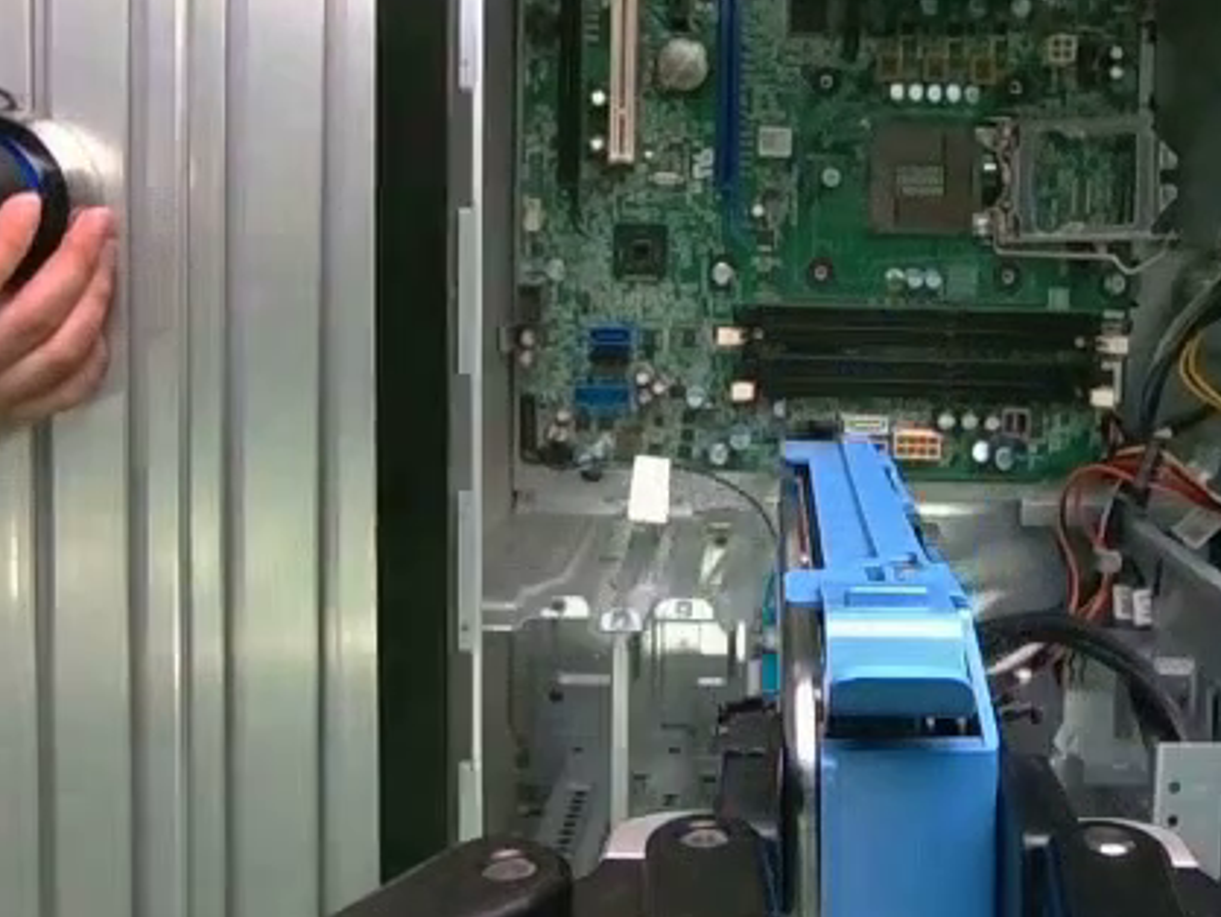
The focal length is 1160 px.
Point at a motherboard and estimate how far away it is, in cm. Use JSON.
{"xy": [839, 173], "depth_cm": 46.0}
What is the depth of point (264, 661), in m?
0.492
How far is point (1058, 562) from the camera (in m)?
0.488
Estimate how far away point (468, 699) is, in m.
0.320
